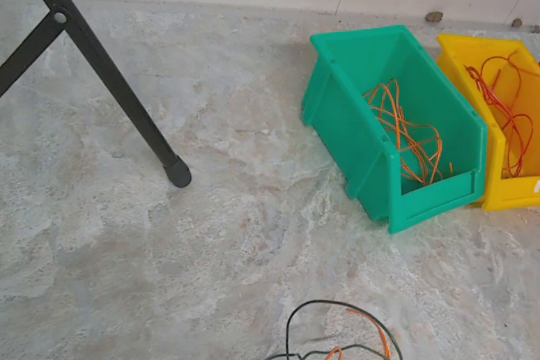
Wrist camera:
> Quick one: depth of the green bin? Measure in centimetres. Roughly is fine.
47 centimetres
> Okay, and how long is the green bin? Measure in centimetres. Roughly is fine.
19 centimetres
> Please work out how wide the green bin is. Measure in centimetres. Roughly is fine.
13 centimetres
